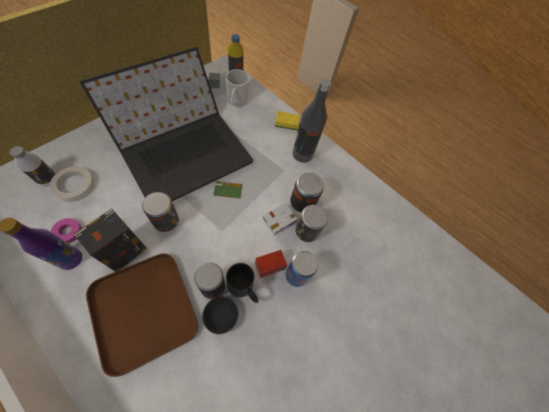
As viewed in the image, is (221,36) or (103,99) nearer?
(103,99)

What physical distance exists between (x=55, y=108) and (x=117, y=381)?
2.932ft

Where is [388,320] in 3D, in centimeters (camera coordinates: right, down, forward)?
(31.1, 31.1, 76.8)

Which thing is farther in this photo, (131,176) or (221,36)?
(221,36)

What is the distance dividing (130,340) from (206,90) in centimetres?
78.4

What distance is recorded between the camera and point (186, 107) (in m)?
0.955

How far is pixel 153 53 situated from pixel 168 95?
12.38 inches

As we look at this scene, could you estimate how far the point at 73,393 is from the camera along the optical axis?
0.623 metres

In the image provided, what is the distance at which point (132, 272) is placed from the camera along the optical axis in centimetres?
75.1

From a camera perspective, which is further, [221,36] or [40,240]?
[221,36]

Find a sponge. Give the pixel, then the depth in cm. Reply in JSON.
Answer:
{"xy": [287, 120], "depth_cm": 102.8}

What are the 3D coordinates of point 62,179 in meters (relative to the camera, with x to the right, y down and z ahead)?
(-0.635, -0.079, 0.843)

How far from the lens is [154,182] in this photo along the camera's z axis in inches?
34.18

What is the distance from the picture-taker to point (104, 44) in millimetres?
943

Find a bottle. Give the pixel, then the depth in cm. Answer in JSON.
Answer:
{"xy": [235, 54], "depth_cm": 105.0}

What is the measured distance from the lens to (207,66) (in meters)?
1.153

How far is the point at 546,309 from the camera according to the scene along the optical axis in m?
1.515

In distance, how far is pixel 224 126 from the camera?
3.281 ft

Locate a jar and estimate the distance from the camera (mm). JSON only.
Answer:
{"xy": [306, 191], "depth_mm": 795}

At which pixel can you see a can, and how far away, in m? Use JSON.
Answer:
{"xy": [210, 280], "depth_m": 0.647}

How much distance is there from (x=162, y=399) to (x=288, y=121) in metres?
0.892
